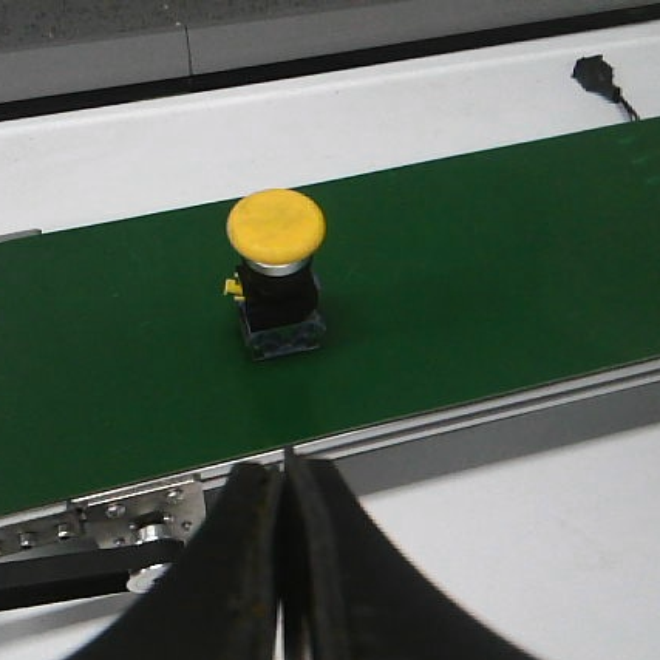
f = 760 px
Would you mind estimating how wide the yellow button there at pixel (274,227) is?
[A] 18 millimetres
[B] 37 millimetres
B

